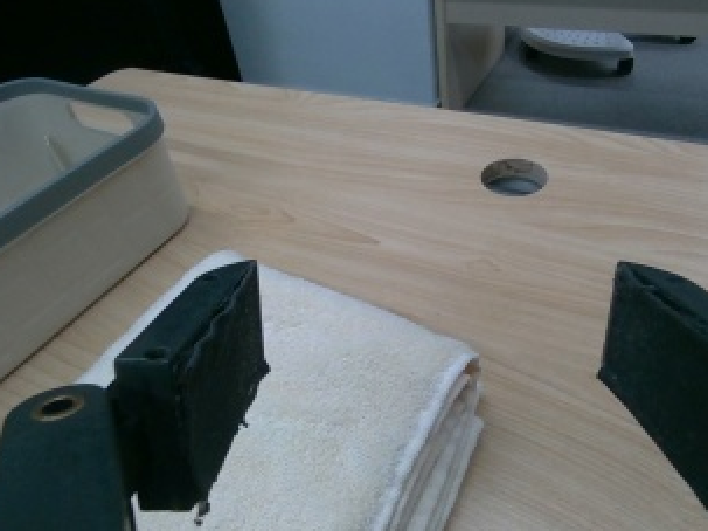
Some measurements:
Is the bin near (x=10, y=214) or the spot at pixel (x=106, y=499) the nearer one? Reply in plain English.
The spot at pixel (x=106, y=499) is closest.
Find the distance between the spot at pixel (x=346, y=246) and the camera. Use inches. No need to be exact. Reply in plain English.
The depth is 14 in.
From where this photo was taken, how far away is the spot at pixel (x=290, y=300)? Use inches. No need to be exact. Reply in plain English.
10 in.
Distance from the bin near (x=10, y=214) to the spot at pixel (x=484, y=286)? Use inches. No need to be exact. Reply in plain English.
10 in or so.
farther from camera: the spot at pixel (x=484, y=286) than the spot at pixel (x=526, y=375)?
yes
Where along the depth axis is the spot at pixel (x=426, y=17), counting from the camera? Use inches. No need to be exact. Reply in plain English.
Somewhere near 53 in.
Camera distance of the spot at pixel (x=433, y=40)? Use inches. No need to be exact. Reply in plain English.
55 in from the camera.
